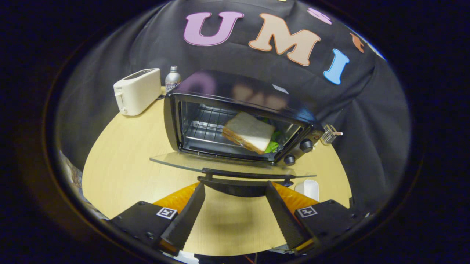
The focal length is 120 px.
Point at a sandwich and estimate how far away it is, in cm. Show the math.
Position in the image: (247, 131)
Edges: (227, 121), (269, 142)
Size in pixels = √((269 − 227)² + (142 − 121)²) = 47 px
Physical size ≈ 11.0 cm
Depth = focal length × physical size ÷ size in pixels = 120 × 11.0 ÷ 47 = 28.1 cm
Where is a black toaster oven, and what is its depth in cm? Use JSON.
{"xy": [216, 94], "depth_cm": 18.5}
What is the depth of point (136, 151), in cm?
24.9
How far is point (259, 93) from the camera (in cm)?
24.2
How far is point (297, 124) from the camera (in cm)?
21.8
